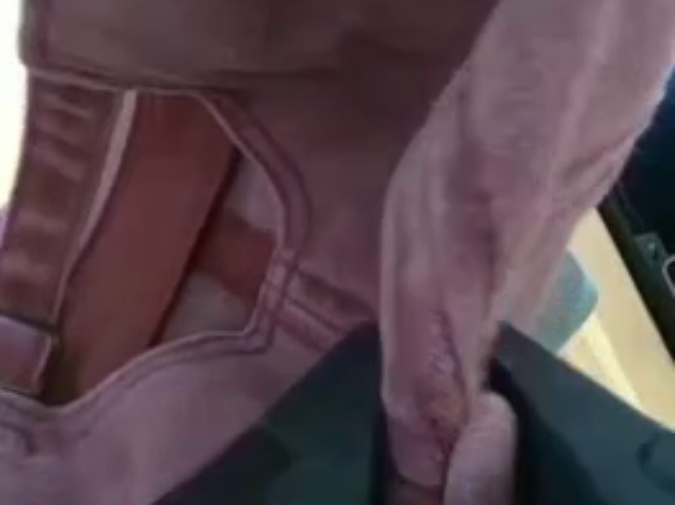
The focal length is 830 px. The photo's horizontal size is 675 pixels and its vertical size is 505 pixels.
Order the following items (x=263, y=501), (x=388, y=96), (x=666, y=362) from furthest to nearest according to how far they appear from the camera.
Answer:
1. (x=666, y=362)
2. (x=388, y=96)
3. (x=263, y=501)

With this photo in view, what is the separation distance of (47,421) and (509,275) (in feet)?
0.27

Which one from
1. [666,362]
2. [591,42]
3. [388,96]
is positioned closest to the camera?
[591,42]

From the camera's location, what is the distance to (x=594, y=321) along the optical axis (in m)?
0.43

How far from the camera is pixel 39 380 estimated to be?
0.13 meters

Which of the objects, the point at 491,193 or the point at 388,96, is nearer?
the point at 491,193

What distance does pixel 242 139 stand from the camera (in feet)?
0.41

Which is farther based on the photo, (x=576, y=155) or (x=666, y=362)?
(x=666, y=362)

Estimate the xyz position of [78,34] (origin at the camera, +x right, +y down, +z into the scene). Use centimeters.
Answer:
(-3.6, -3.0, 11.4)

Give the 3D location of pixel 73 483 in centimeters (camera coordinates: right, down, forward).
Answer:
(-4.0, 3.5, 12.8)

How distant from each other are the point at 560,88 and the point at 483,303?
23mm

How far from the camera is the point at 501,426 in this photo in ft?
0.27

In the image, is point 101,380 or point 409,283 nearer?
point 409,283

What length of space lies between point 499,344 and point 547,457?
0.02 metres

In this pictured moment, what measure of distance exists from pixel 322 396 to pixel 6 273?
7.3 cm

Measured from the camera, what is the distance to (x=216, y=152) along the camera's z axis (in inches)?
5.05

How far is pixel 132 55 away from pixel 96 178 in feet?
0.07

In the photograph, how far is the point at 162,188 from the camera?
0.424ft

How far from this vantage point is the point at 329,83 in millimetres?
122

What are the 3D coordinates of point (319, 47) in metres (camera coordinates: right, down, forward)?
(-0.003, -0.030, 0.120)

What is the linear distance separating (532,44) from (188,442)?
0.250 ft

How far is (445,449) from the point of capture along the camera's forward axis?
82 millimetres

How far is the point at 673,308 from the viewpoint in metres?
0.45
